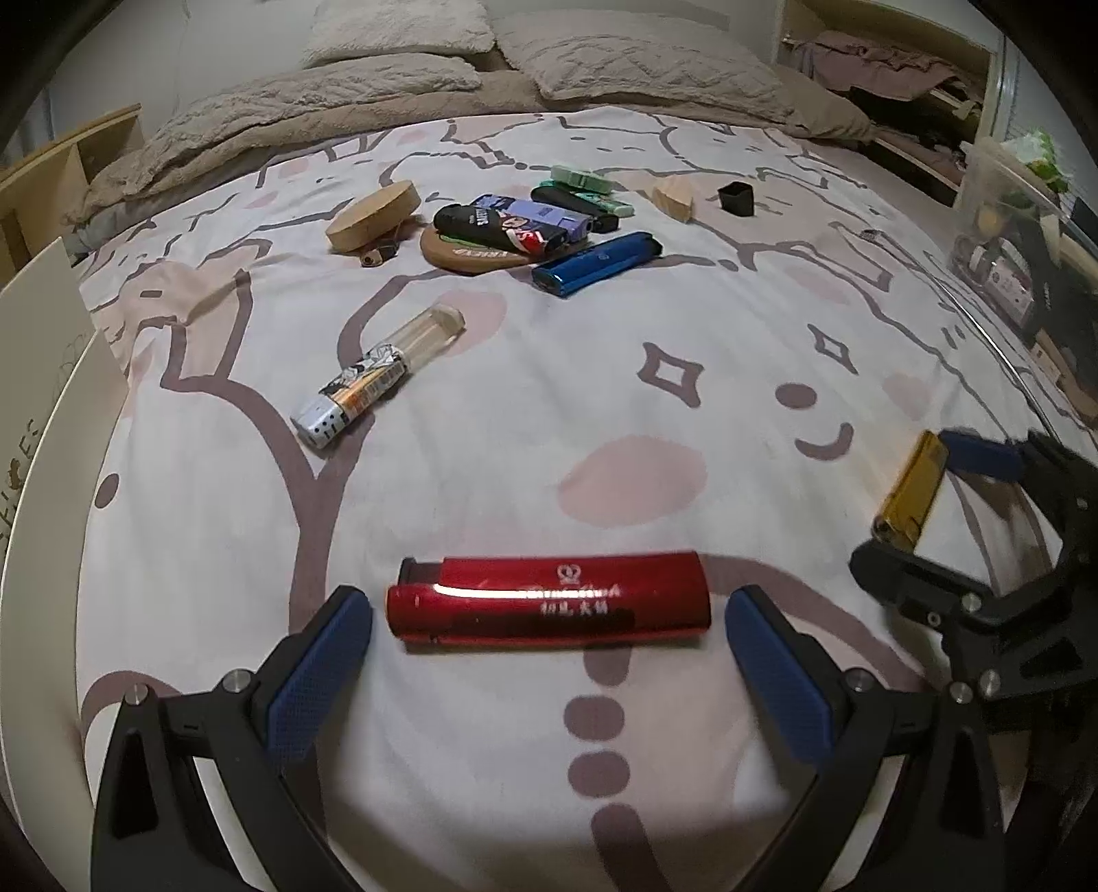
Question: With 12 o'clock as straight ahead, which is closer to the direction of the round wooden lid for a viewer at the camera looking where it looks: 3 o'clock or 9 o'clock?
A) 3 o'clock
B) 9 o'clock
Answer: B)

Question: A guess about which side of the red lighter at <549, 597> the round wooden lid is on turned out incorrect. Which side was guessed, right or left?
A) right
B) left
Answer: A)

Question: After exchanging the positions of the red lighter at <549, 597> and the round wooden lid, would the camera see the round wooden lid as the nearer of the two?
A) yes
B) no
Answer: A)

Question: Tap the black cap at <736, 200> on its right side, camera view. Does the black cap at <736, 200> end up farther or closer, relative to the red lighter at <549, 597>?
A) farther
B) closer
Answer: B)

